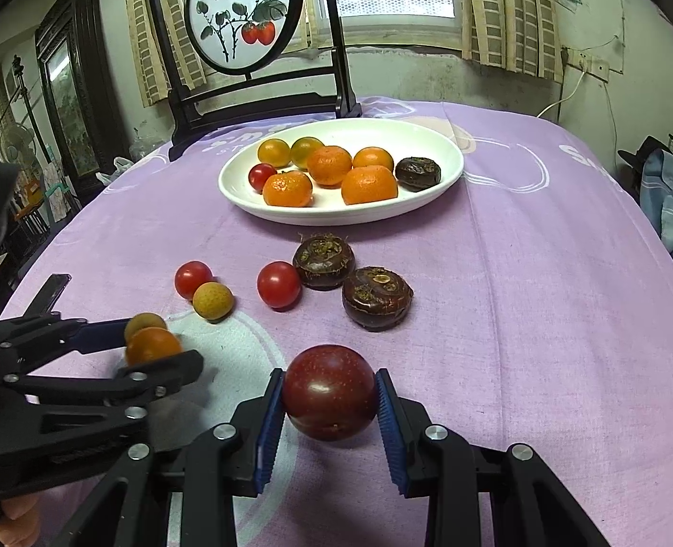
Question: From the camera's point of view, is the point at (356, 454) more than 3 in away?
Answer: Yes

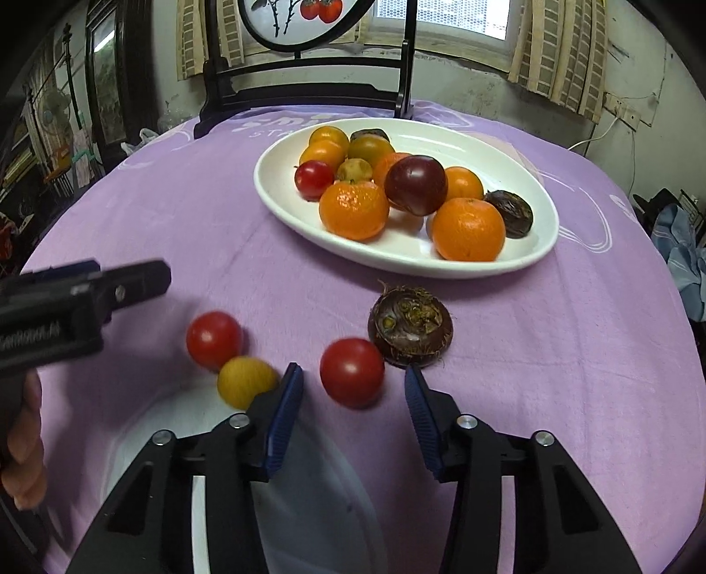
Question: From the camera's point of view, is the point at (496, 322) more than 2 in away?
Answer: Yes

